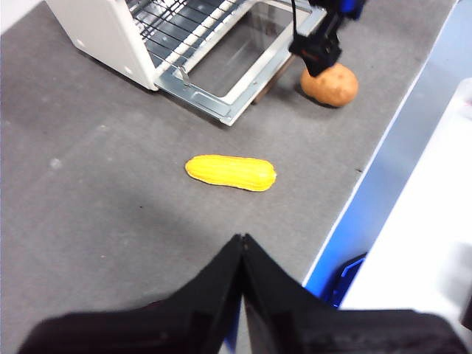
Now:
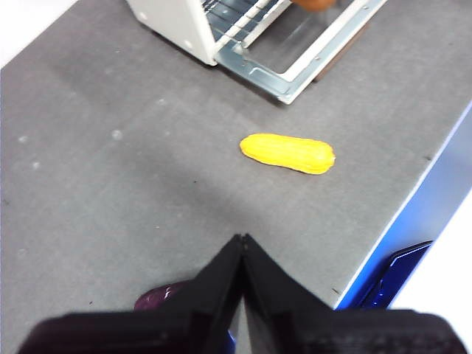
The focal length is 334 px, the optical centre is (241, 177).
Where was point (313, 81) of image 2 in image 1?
[252, 103]
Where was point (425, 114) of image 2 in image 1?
[354, 130]
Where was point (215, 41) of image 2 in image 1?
[156, 67]
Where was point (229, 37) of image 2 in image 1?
[169, 63]
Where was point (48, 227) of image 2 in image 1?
out of view
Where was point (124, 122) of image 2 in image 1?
[63, 149]
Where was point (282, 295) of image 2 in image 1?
on the gripper
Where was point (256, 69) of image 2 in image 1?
[197, 93]
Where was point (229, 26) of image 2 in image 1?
[169, 52]
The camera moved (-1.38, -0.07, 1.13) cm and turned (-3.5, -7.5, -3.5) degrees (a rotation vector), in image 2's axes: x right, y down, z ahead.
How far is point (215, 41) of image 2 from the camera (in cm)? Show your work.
Same point in image 1: (156, 67)
Lens distortion: small
Corrected for the turn = (156, 67) rotated by (3.5, 7.5, 3.5) degrees = (207, 43)
Shift in x = 207 - 215 = -8 px, too small to triangulate
Estimated depth ≈ 53.1 cm
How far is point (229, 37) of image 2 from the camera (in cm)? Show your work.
Same point in image 1: (169, 63)
Lens distortion: small
Corrected for the turn = (169, 63) rotated by (3.5, 7.5, 3.5) degrees = (220, 39)
Shift in x = 220 - 229 = -9 px, too small to triangulate
Estimated depth ≈ 54.5 cm
